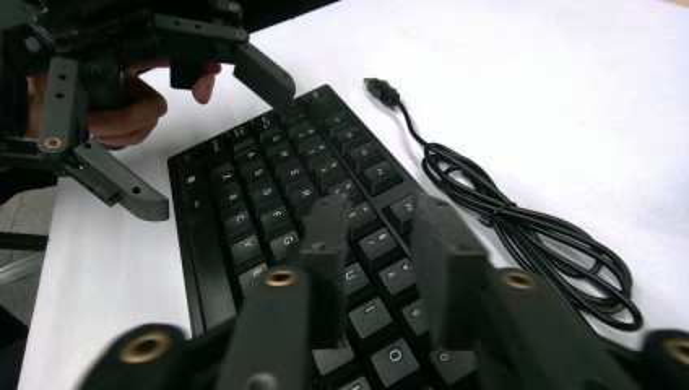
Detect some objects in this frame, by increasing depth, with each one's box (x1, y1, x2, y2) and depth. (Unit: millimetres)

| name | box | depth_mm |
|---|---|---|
| black coiled USB cable | [364, 78, 644, 332] | 143 |
| black keyboard | [169, 86, 474, 390] | 203 |

